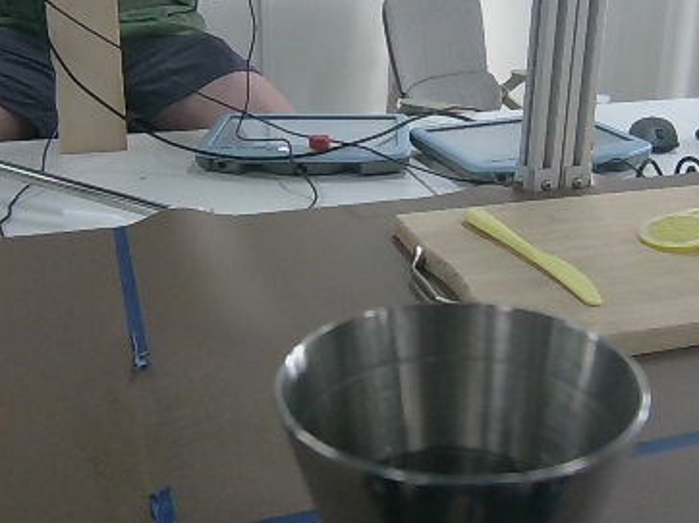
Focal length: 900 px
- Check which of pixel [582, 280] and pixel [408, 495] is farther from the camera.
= pixel [582, 280]
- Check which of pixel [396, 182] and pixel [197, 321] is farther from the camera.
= pixel [396, 182]
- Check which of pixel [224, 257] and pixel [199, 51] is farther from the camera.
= pixel [199, 51]
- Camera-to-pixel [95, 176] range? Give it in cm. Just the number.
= 121.1
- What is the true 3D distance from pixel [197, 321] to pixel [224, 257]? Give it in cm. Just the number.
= 10.4
